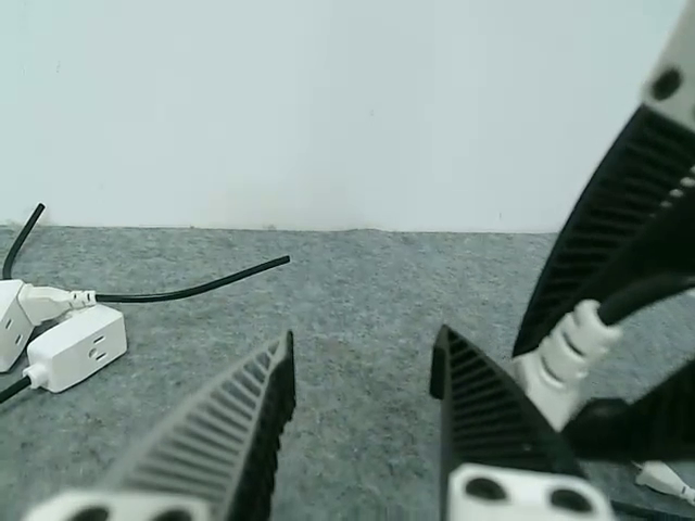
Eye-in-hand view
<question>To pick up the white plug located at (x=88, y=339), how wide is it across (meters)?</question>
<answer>I'd say 0.034 meters.</answer>
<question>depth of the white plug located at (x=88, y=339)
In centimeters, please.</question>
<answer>The camera is 27.3 centimeters from the white plug located at (x=88, y=339).</answer>
